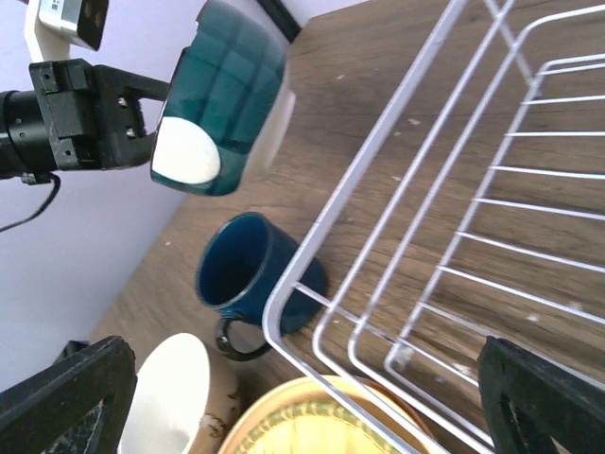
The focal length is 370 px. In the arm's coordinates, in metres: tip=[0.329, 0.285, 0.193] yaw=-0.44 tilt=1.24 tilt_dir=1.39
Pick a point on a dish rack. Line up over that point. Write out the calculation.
Dish rack: pixel (286, 286)
Spot straight below the gripper: (468, 441)
Error right in the image ≈ -0.060 m
Error up in the image ≈ 0.075 m
Image right, in the arm's axes = (cos(yaw), sin(yaw)) = (cos(-0.44), sin(-0.44)) = (0.905, -0.426)
Image up, in the arm's axes = (-sin(yaw), cos(yaw)) = (0.426, 0.905)
Move = error right × image right + error up × image up = -0.060 × (0.905, -0.426) + 0.075 × (0.426, 0.905) = (-0.022, 0.093) m
Target = tip + move = (0.329, 0.285) + (-0.022, 0.093) = (0.307, 0.378) m
Length of the move = √((-0.022)² + 0.093²) = 0.096 m
Lined up before moving (within 0.02 m)? 0.096 ≥ 0.02, so no
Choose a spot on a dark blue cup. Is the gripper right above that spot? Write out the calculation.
Dark blue cup: pixel (247, 255)
Spot straight below the gripper: (468, 441)
Error right in the image ≈ -0.163 m
Error up in the image ≈ 0.177 m
Image right, in the arm's axes = (cos(yaw), sin(yaw)) = (cos(-0.44), sin(-0.44)) = (0.905, -0.426)
Image up, in the arm's axes = (-sin(yaw), cos(yaw)) = (0.426, 0.905)
Move = error right × image right + error up × image up = -0.163 × (0.905, -0.426) + 0.177 × (0.426, 0.905) = (-0.072, 0.230) m
Target = tip + move = (0.329, 0.285) + (-0.072, 0.230) = (0.257, 0.515) m
Length of the move = √((-0.072)² + 0.230²) = 0.241 m
Lined up (within 0.02 m)? 0.241 ≥ 0.02, so no
